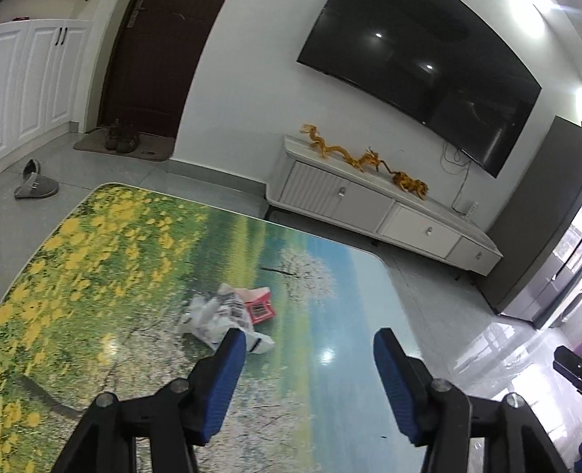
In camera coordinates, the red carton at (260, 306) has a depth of 312 mm.
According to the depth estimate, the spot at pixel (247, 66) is 1203 mm from the camera.
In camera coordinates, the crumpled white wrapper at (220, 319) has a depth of 240 mm.
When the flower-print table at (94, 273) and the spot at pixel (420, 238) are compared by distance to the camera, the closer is the flower-print table at (94, 273).
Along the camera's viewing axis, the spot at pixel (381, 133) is 1428 mm out.
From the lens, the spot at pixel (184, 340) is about 253 mm away.
